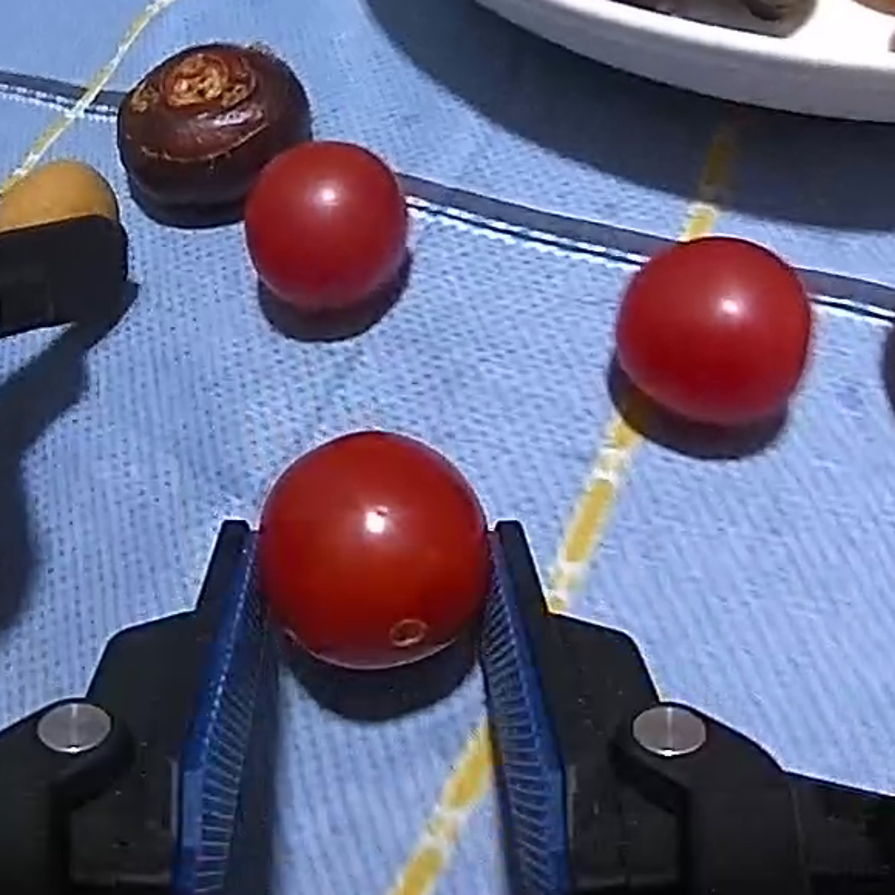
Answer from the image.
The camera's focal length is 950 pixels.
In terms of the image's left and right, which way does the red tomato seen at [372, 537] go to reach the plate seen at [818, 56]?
Right

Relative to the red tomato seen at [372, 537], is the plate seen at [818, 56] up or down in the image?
Up

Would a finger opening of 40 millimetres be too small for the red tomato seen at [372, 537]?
No

